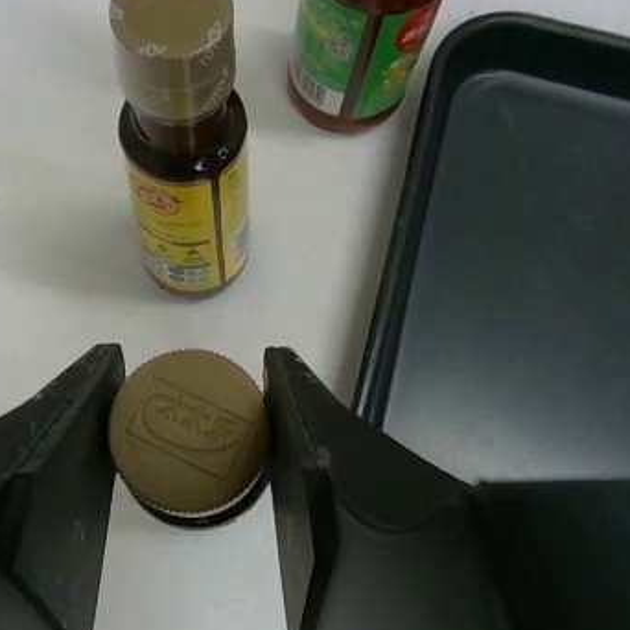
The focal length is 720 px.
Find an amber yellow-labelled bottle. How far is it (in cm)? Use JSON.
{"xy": [181, 122], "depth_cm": 18.2}
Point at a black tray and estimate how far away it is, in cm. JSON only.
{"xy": [599, 301], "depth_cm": 29.6}
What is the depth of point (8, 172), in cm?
31.5
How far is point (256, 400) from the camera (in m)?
0.127
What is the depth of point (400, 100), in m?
0.312
